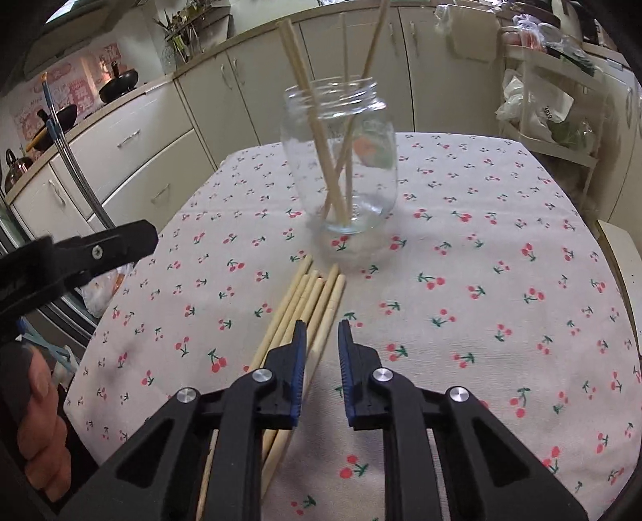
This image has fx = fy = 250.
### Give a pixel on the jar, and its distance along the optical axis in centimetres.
(341, 160), 15 cm

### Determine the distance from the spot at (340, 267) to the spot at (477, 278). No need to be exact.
10 cm

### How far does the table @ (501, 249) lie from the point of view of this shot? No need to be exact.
15 cm

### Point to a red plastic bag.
not visible

